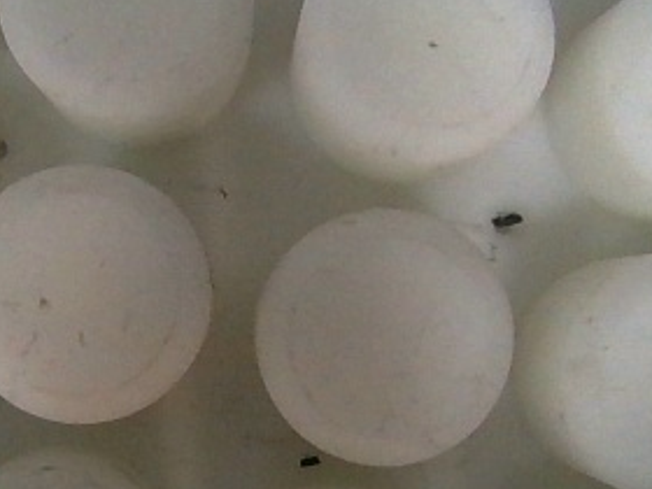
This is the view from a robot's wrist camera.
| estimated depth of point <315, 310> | 9.0 cm |
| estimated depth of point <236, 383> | 10.5 cm |
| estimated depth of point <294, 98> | 10.5 cm |
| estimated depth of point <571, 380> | 9.6 cm |
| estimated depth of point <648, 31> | 9.7 cm |
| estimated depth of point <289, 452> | 10.5 cm |
